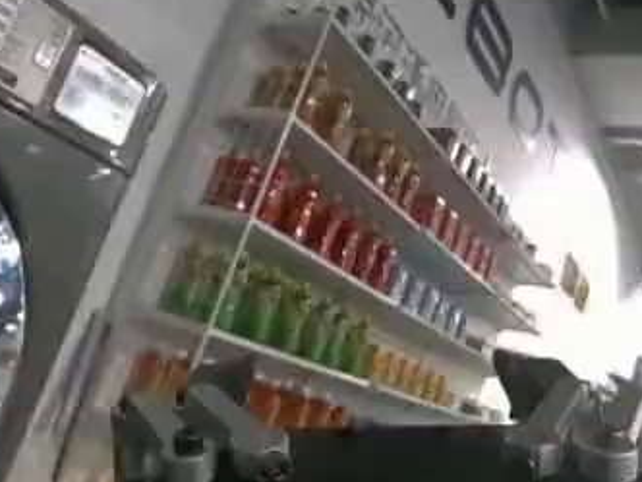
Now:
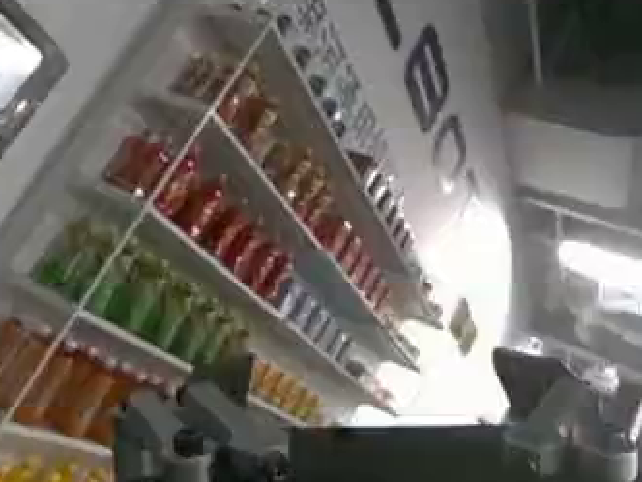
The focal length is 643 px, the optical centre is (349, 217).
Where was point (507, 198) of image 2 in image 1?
[593, 142]
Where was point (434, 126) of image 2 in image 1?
[505, 86]
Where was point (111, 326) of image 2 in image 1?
[240, 339]
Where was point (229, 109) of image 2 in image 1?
[307, 111]
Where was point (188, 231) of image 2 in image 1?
[293, 236]
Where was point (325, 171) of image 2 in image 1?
[409, 152]
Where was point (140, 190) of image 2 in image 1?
[241, 205]
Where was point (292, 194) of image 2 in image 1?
[382, 181]
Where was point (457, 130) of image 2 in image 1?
[529, 85]
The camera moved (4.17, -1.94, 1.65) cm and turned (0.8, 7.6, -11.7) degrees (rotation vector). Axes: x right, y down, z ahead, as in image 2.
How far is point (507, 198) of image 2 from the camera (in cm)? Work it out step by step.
Match in image 1: (593, 142)
Lens distortion: small
With the camera's turn undone = (593, 142) rotated by (-0.8, -7.6, 11.7) degrees = (509, 194)
Disparity in y = 194 − 198 = -4 px, too small to triangulate
Depth by eye ≈ 597.4 cm
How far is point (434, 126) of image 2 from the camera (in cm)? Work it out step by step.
Match in image 1: (505, 86)
Lens distortion: small
With the camera's turn undone = (505, 86) rotated by (-0.8, -7.6, 11.7) degrees = (439, 123)
Disparity in x = 439 − 434 = 5 px, too small to triangulate
Depth by eye ≈ 405.8 cm
